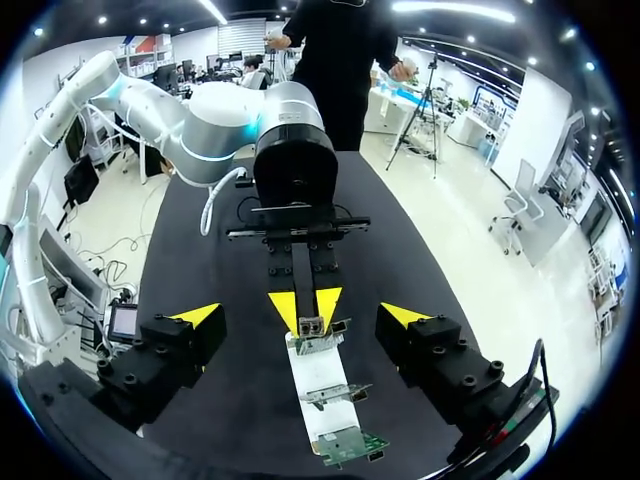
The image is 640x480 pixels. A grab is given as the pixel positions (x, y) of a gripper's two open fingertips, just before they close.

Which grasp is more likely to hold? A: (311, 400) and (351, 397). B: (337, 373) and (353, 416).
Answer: B

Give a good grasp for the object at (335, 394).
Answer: [[329, 384], [343, 411]]

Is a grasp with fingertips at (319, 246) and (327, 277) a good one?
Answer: No

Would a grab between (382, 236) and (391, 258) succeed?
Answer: No

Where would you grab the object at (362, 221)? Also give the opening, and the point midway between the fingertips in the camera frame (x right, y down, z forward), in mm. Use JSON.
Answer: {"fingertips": [[348, 229], [357, 251]], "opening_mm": 30, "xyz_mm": [46, 6, 217]}

